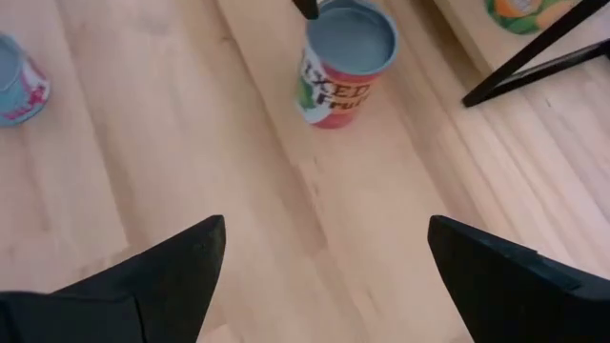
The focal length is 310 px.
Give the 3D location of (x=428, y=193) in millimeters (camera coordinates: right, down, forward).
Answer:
(111, 18, 273)

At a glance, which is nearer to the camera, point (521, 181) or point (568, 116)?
point (521, 181)

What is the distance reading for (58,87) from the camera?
255 millimetres

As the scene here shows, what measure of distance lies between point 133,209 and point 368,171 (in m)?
0.193

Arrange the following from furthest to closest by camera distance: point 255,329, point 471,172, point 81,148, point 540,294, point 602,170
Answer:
point 602,170 > point 471,172 > point 81,148 > point 255,329 > point 540,294

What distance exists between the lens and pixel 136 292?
5.8cm

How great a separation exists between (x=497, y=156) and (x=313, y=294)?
0.713 feet

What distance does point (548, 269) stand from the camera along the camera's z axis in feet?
0.216

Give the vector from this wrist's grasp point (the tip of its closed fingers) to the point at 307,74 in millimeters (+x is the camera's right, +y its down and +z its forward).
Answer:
(-8, -91, 118)

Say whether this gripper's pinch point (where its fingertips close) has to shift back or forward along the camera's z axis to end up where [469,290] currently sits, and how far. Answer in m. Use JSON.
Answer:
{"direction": "back", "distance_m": 0.024}

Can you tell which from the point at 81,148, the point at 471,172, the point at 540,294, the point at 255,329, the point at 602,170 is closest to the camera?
the point at 540,294

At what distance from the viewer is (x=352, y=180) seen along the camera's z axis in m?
0.267

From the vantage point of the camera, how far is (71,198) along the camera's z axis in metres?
0.232

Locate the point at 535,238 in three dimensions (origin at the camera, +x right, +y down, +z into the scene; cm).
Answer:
(20.9, 5.9, 27.5)

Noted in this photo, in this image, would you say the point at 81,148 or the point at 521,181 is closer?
the point at 81,148

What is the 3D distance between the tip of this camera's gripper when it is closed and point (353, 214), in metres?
0.153

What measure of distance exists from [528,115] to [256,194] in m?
0.286

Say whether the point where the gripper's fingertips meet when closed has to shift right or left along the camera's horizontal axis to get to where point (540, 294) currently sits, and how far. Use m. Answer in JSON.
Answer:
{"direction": "right", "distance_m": 0.038}

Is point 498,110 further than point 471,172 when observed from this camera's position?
Yes

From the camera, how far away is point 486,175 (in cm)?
28.6

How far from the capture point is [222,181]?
0.823 feet

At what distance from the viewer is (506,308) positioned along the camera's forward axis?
7.2 cm

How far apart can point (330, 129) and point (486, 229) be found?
16.5cm

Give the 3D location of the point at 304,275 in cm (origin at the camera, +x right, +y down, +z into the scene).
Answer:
(0.1, 7.9, 23.8)

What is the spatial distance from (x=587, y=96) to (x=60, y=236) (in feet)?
1.687

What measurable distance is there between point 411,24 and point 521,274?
1.062ft

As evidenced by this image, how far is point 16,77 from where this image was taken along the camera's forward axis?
0.223 meters
